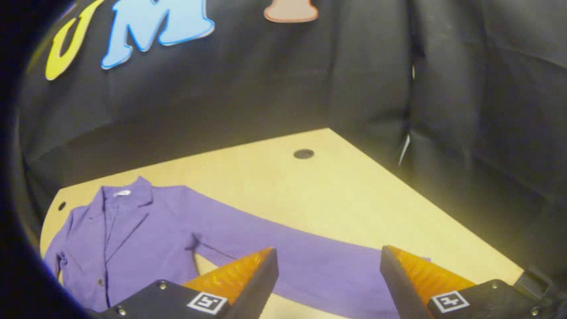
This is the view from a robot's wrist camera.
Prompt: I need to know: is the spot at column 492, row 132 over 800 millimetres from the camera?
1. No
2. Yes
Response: 1.

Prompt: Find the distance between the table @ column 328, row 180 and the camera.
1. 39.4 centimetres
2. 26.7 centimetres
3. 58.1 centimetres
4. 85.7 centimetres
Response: 1.

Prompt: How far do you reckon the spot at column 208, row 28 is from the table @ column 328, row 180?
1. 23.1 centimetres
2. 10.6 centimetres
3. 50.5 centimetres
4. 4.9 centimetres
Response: 3.

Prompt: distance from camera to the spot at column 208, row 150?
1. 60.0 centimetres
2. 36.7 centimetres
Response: 1.

